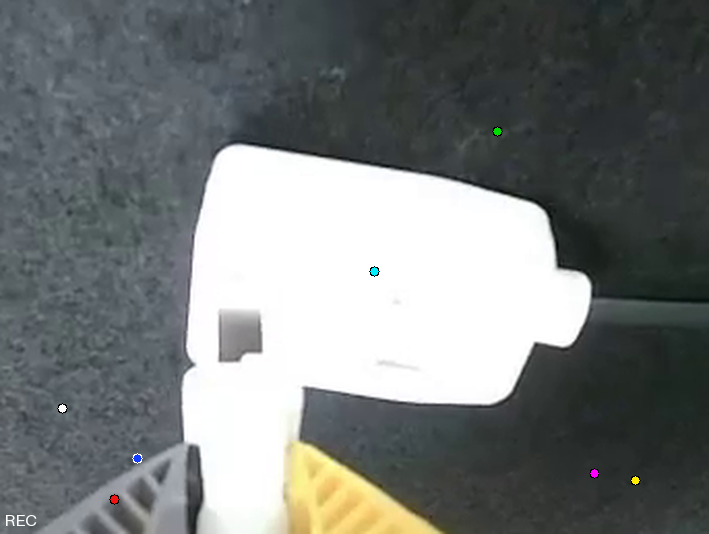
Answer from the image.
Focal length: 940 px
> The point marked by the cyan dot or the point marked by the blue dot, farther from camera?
the point marked by the blue dot
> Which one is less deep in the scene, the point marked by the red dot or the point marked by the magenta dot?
the point marked by the red dot
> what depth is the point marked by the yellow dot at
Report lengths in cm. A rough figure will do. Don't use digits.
eighteen centimetres
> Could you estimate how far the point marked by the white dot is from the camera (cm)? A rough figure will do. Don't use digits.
seventeen centimetres
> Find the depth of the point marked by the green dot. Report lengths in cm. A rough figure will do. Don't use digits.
fourteen centimetres
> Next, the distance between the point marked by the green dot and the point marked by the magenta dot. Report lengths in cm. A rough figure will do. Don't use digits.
seven centimetres
